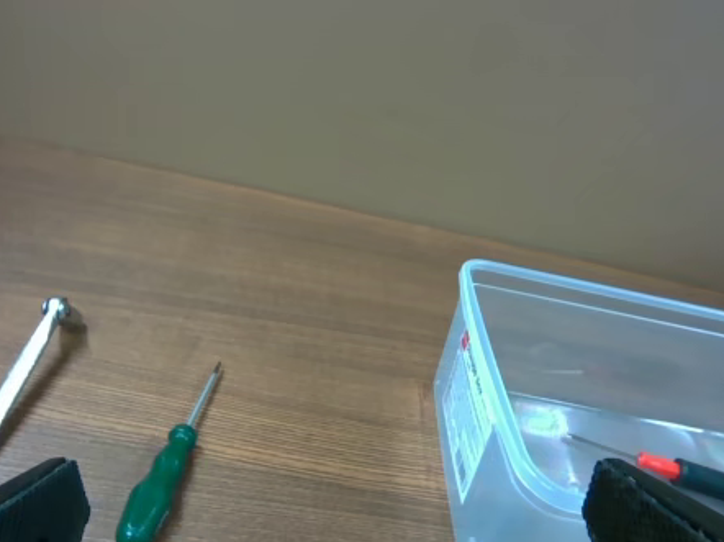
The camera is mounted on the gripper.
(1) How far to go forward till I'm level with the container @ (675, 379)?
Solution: 24.4 cm.
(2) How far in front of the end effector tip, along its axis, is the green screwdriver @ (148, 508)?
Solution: 10.6 cm or so.
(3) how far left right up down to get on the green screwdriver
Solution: The offset is 8.8 cm left and 12.3 cm down.
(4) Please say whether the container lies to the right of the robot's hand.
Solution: yes
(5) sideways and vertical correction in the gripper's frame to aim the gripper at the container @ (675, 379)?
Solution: The sideways and vertical offset from the gripper's axis to the container @ (675, 379) is 24.0 cm right and 14.7 cm down.
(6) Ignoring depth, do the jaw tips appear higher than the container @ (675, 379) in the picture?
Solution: No.
